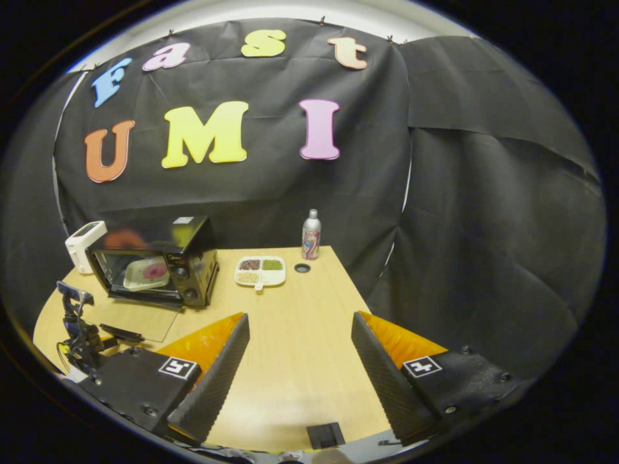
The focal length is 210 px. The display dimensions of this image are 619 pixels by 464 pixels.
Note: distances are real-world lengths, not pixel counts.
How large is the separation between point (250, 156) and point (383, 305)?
39.72 inches

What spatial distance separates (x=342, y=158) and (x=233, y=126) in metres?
0.439

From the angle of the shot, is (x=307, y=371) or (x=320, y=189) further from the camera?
(x=320, y=189)

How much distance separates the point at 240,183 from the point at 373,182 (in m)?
0.531

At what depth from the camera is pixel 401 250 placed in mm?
882

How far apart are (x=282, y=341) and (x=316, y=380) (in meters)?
0.128

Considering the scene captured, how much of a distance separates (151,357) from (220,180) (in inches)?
28.99

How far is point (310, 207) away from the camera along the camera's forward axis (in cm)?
79.8

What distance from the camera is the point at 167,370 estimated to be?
5.1 centimetres

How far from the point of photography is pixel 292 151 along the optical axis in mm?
703

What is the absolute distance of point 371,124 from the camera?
2.341ft

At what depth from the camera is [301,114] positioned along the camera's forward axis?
657 mm

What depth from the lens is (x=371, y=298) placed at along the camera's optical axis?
107.3cm

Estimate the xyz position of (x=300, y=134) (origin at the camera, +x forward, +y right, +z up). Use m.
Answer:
(0.684, -0.027, 0.411)

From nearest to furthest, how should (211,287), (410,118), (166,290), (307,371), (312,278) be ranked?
(307,371), (166,290), (211,287), (312,278), (410,118)

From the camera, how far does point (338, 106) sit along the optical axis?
65.9 cm

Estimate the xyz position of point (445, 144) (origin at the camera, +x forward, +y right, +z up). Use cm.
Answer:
(57.2, 51.4, 36.9)

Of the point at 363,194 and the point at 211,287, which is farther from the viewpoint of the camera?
the point at 363,194

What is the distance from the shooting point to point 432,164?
26.10 inches

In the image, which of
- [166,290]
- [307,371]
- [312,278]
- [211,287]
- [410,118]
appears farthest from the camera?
[410,118]

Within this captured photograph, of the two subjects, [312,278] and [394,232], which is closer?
[312,278]

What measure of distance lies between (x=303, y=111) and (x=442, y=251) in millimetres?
786

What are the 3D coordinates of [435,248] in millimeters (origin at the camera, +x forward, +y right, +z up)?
(682, 487, -68)
